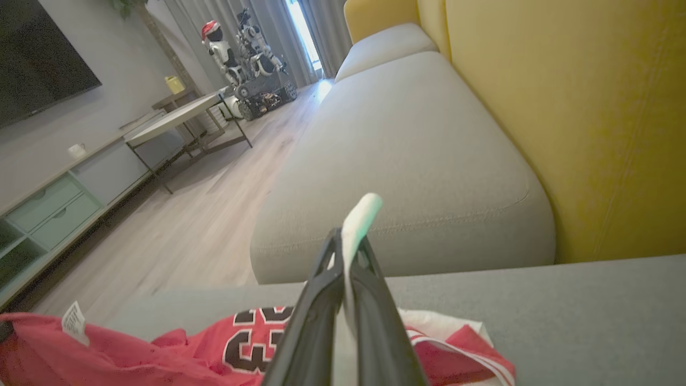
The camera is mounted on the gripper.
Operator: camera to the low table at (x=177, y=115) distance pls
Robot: About 1.87 m
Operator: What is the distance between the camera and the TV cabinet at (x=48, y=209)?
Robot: About 1.57 m
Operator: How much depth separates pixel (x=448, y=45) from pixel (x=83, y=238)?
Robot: About 0.69 m
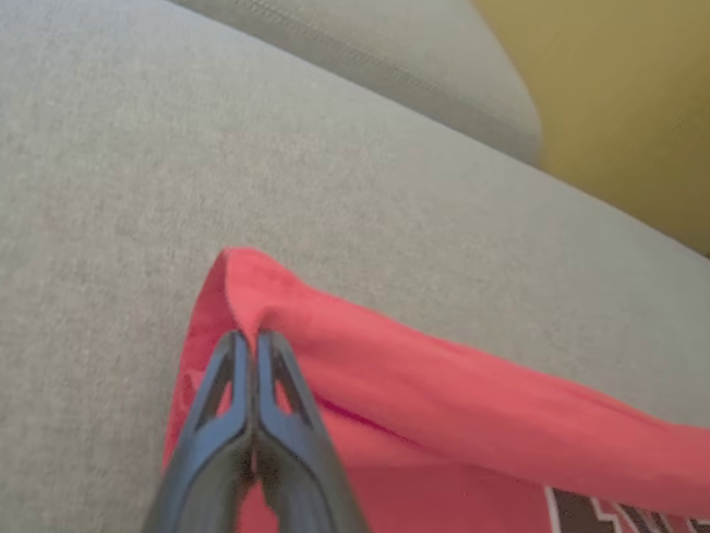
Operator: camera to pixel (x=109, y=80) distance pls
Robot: About 0.22 m
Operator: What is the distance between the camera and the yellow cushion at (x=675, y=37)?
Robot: About 0.69 m
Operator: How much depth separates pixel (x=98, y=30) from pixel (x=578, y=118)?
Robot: About 0.52 m
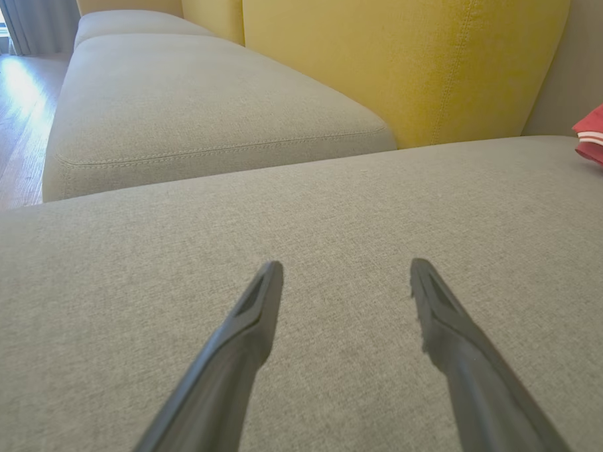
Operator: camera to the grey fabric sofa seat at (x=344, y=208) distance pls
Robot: About 0.26 m
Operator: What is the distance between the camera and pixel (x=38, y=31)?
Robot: About 2.84 m
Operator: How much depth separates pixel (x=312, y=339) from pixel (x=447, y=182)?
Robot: About 0.15 m
